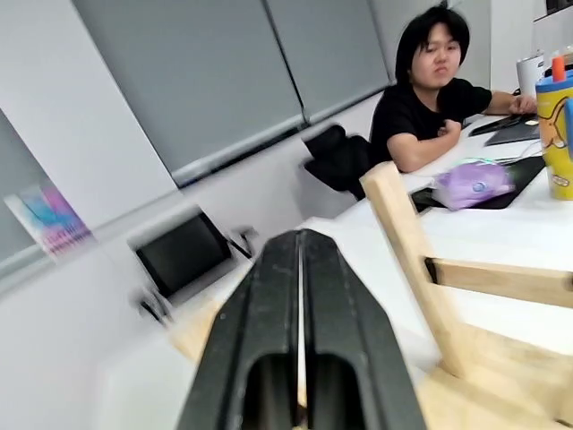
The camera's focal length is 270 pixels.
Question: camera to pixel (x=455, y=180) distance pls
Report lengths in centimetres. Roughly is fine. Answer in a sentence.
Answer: I'd say 57 centimeters.

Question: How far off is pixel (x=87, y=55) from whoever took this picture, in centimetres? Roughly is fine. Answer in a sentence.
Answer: I'd estimate 119 centimeters.

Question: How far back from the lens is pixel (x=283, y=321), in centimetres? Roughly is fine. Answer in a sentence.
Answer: The depth is 6 centimeters.

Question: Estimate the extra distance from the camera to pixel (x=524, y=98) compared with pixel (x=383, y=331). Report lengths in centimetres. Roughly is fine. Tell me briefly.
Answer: Roughly 80 centimeters farther from the camera.

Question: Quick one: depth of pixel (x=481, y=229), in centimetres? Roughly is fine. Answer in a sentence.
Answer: I'd estimate 49 centimeters.

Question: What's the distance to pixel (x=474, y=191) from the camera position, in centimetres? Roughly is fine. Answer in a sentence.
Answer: It's roughly 56 centimeters from the lens.

